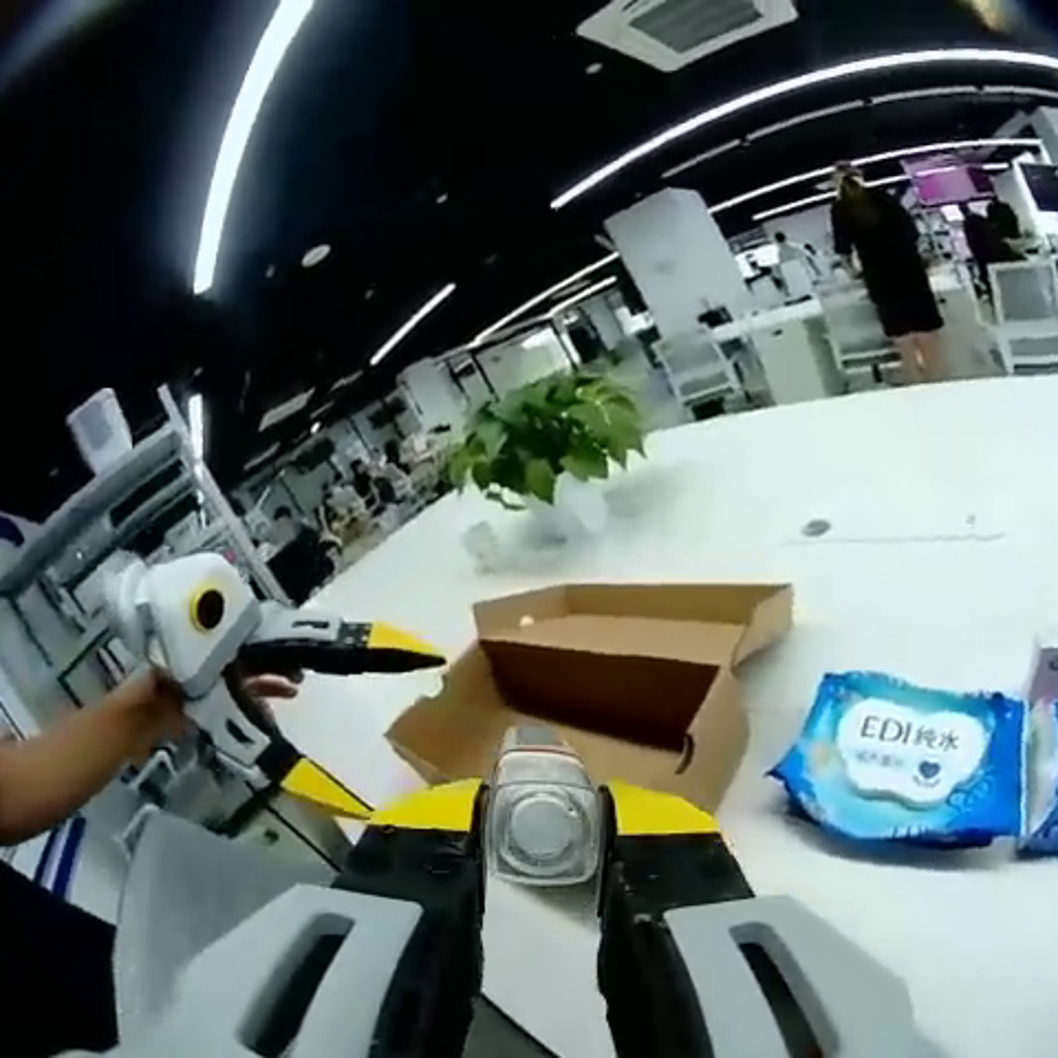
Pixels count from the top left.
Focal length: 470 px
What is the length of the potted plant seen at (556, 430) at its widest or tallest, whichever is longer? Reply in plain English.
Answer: I'd put the potted plant seen at (556, 430) at 13.8 inches.
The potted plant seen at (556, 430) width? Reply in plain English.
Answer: About 8.1 inches.
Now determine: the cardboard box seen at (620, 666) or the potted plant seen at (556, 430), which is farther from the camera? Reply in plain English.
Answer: It's the potted plant.
